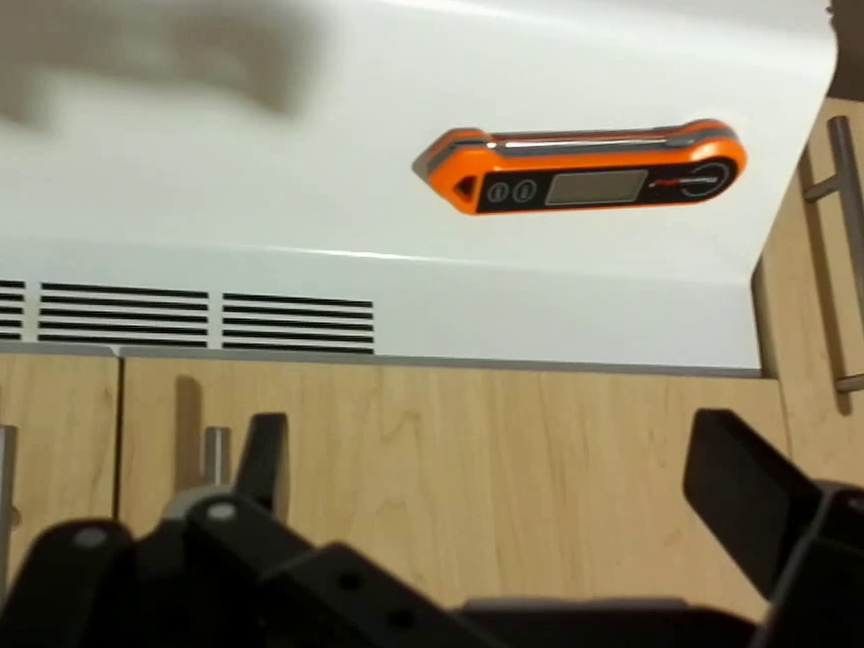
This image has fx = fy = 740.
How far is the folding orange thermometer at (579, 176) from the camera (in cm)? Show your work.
Real size ≈ 3.7 cm
Edges: (578, 132), (581, 208)
Size in pixels = √((581 − 578)² + (208 − 132)²) = 76 px
Distance = focal length × real size ÷ size in pixels = 740 × 3.7 ÷ 76 = 36.0 cm
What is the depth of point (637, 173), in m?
0.354
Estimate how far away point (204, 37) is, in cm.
29.5
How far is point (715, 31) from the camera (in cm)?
32.2
